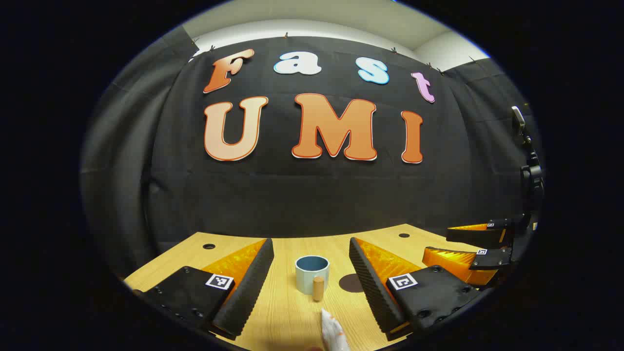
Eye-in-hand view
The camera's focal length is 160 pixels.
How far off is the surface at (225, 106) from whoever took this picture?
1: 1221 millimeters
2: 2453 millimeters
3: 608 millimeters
3

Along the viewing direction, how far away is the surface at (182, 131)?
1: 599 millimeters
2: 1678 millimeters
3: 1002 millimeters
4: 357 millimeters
1

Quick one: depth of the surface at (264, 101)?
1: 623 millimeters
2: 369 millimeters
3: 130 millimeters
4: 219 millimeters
1

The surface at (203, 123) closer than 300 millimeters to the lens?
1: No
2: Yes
1

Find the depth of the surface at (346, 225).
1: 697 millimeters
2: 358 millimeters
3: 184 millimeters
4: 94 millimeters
1

